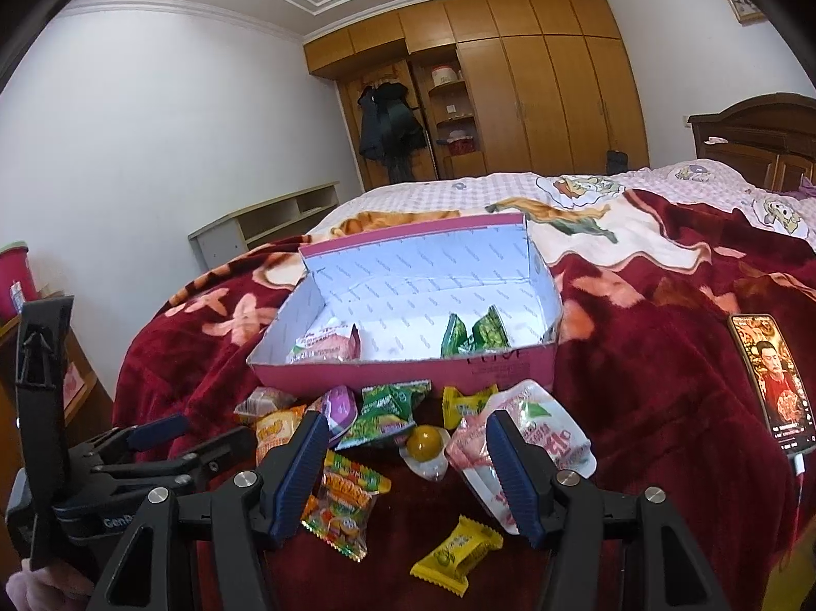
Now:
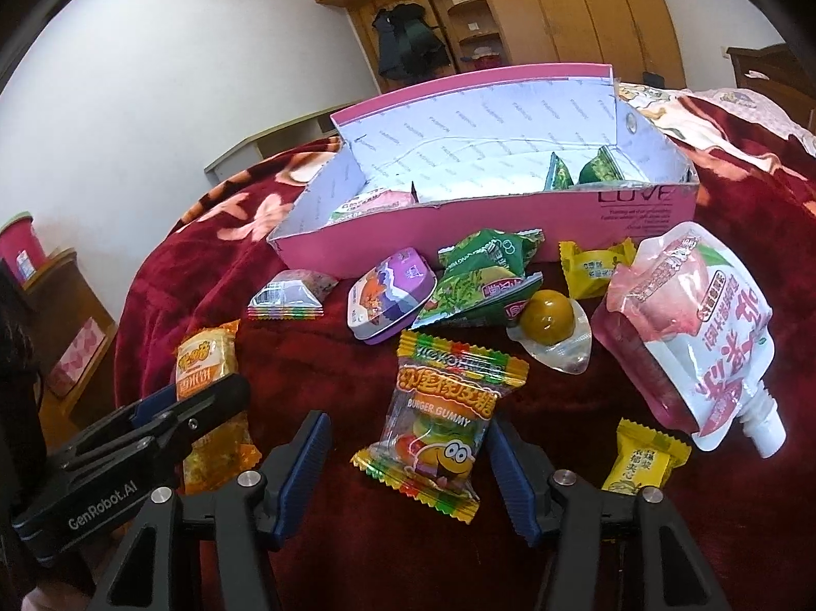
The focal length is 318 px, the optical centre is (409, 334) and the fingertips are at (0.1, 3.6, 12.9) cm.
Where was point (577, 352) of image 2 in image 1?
[438, 468]
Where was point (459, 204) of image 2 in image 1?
[373, 365]
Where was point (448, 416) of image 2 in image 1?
[344, 504]
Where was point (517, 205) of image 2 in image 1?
[412, 367]
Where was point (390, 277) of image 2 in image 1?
[329, 409]
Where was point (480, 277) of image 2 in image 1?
[378, 421]
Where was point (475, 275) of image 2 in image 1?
[375, 419]
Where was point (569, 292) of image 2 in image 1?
[443, 425]
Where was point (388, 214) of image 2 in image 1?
[329, 365]
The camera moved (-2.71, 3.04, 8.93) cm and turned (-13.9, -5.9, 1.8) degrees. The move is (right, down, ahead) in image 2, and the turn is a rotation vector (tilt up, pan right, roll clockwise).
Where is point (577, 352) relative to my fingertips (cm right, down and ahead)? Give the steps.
Match in image 1: (438, 468)
Lens distortion: too large to triangulate
Depth by eye ≈ 11.8 cm
Right of the camera ≈ 7.0 cm
Down from the camera ≈ 0.8 cm
From the fingertips = (right, down, depth) − fingertips = (7.0, 0.8, 11.8) − (0.1, 3.6, 12.9) = (6.9, -2.8, -1.1) cm
Between the fingers? no
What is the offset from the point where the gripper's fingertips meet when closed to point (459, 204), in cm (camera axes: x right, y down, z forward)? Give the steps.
Match in image 1: (373, 365)
Lens distortion: too large to triangulate
Depth by eye ≈ 14.8 cm
Right of the camera ≈ 2.5 cm
Down from the camera ≈ -6.4 cm
From the fingertips = (right, down, depth) − fingertips = (2.5, -6.4, 14.8) − (0.1, 3.6, 12.9) = (2.4, -10.0, 1.9) cm
Between the fingers? no
